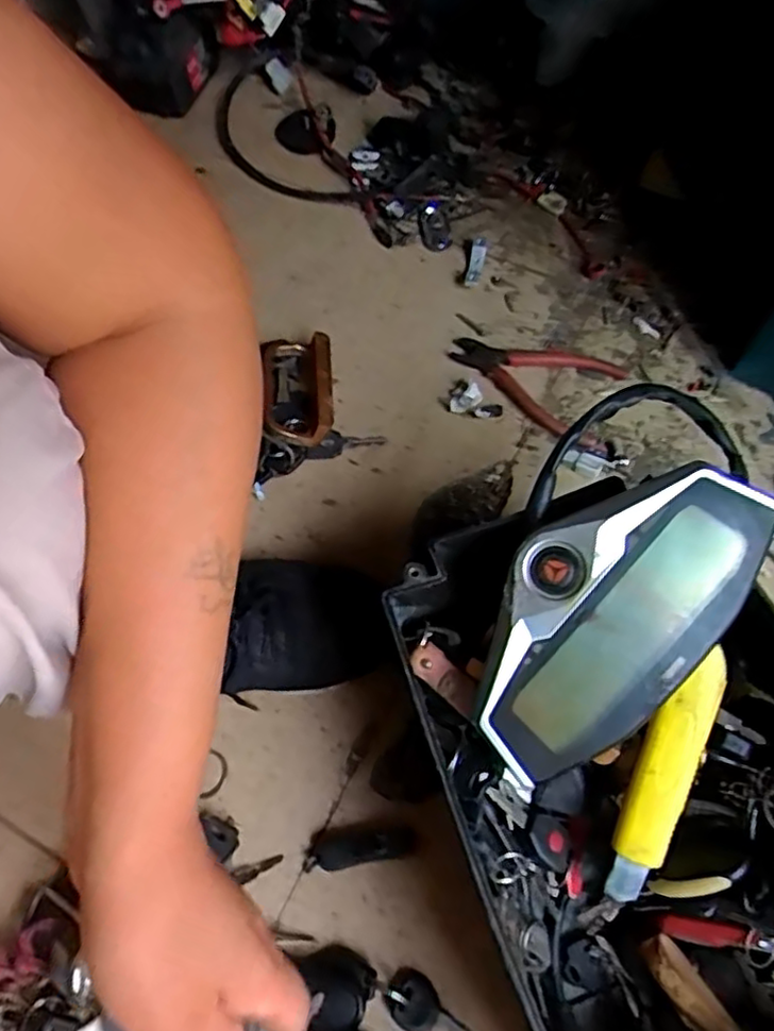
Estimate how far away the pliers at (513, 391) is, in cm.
58.6
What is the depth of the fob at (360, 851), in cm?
44.7
